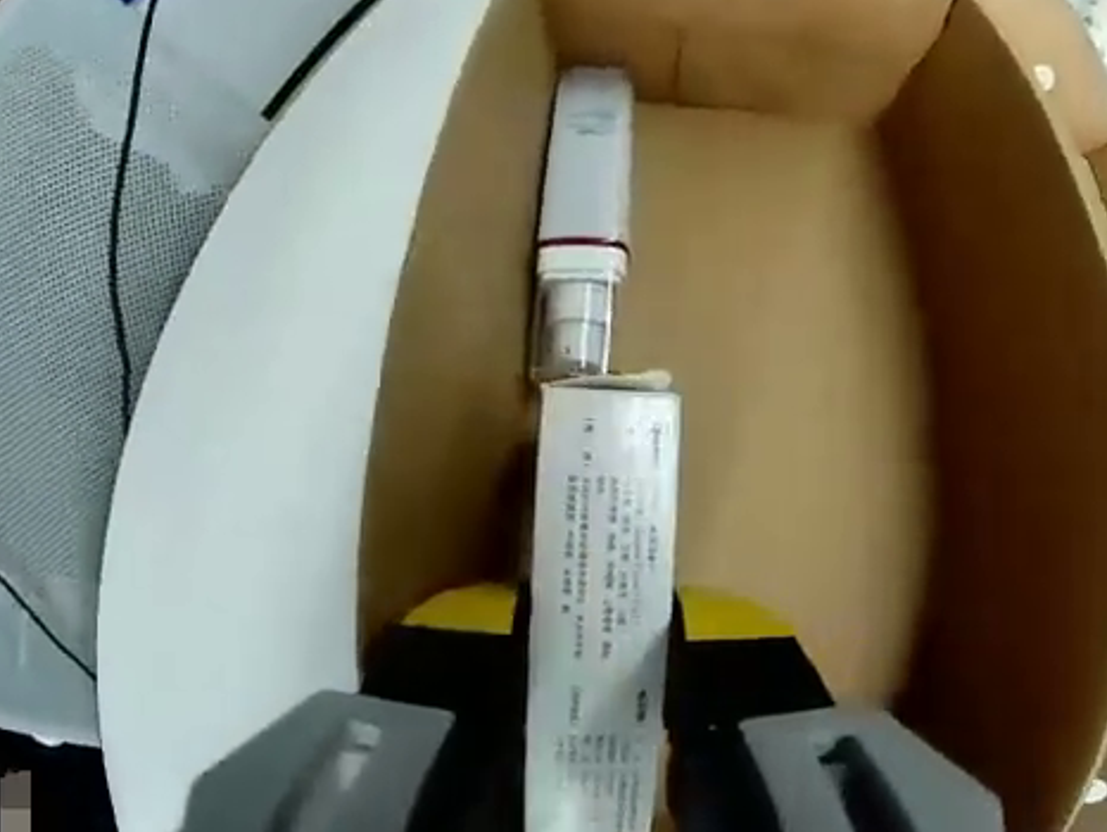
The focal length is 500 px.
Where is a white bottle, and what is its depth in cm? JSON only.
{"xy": [587, 174], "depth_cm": 15.2}
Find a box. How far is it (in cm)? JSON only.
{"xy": [880, 286], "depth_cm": 16.3}
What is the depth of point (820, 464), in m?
0.15
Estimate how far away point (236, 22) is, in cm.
90.1
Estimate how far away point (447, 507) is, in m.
0.10
